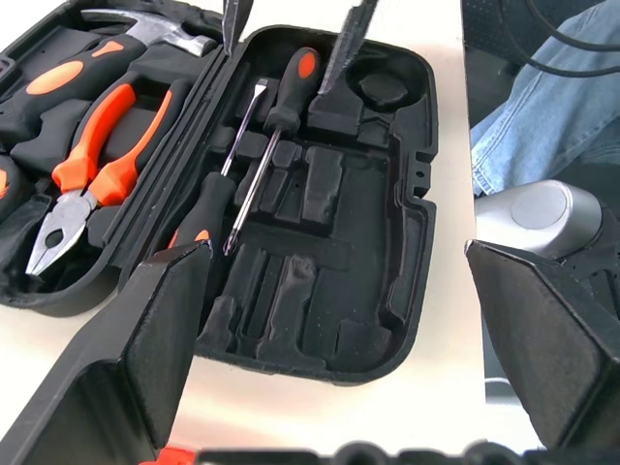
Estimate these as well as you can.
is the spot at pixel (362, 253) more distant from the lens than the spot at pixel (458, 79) no
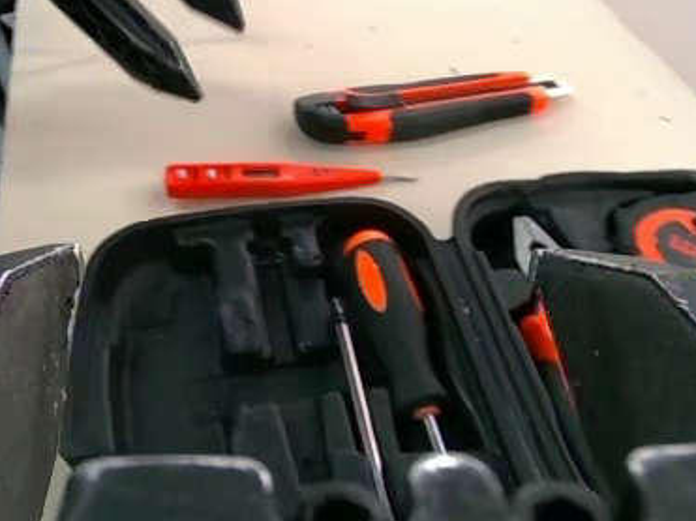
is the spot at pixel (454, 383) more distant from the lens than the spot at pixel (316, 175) no
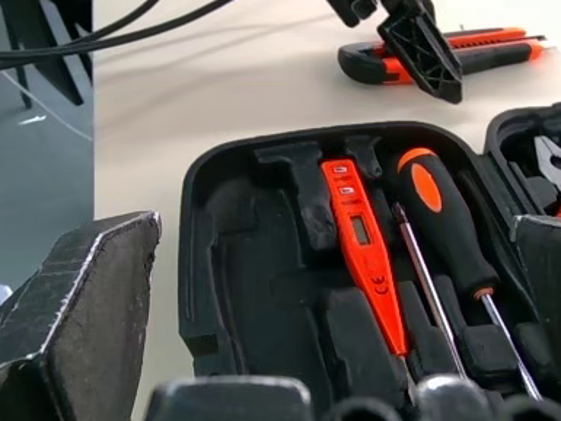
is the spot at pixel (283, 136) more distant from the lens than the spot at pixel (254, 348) yes
